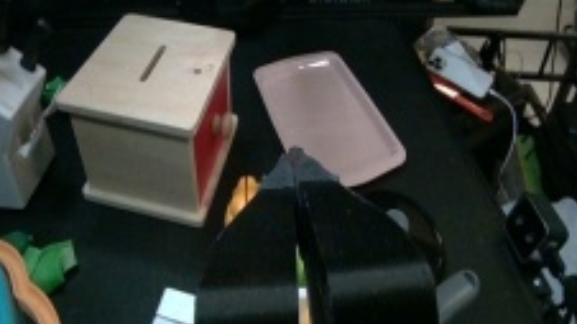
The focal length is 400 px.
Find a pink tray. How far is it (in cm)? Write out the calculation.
Position in the image: (315, 105)
Edges: (284, 62), (366, 179)
Span in pixels = sqrt((366 - 284)^2 + (179 - 62)^2) = 143 px
Real span ≈ 19.5 cm
Distance from the camera = focal length * real span / span in pixels = 400 * 19.5 / 143 = 54.5 cm
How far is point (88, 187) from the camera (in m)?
0.439
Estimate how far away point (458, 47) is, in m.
0.928
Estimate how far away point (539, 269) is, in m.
0.411
